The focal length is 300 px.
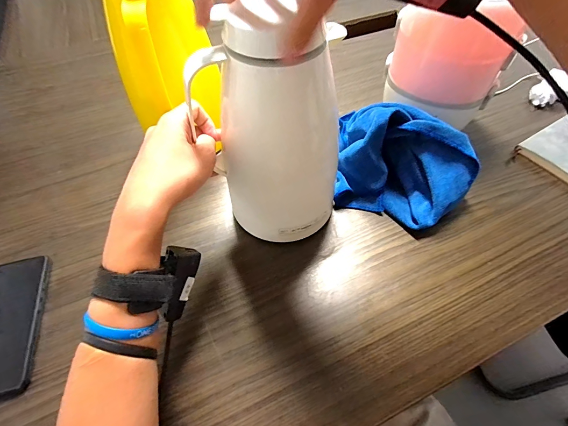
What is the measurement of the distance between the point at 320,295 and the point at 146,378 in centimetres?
21.1

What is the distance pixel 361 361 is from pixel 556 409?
108.2 centimetres

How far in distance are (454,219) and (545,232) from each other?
12.0cm

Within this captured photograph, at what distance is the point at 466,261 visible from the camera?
0.410m

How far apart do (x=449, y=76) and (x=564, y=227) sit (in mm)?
272

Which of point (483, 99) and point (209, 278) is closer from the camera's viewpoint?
point (209, 278)

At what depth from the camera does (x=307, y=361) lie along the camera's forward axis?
1.125ft

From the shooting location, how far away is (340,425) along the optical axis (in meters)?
0.308

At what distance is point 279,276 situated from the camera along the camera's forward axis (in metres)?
0.400

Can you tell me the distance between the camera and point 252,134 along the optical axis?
1.011 feet

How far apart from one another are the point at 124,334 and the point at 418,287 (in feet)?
1.098

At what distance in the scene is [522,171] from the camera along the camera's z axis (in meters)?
0.507

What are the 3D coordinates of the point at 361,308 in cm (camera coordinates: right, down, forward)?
(9.6, 11.7, 37.4)

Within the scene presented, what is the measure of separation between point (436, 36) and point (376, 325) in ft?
1.300

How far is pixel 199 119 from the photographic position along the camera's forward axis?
1.114 feet

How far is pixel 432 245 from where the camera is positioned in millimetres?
426

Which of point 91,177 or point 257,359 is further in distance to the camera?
point 91,177

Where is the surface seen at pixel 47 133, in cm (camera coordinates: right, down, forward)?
(-45.0, -15.1, 57.9)

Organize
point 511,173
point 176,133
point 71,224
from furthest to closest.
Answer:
point 511,173
point 71,224
point 176,133

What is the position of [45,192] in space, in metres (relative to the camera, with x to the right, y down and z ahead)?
(-0.383, -0.032, 0.488)

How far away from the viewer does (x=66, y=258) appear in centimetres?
42.9

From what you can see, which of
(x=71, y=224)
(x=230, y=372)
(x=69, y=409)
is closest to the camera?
(x=69, y=409)

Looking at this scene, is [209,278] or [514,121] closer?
[209,278]
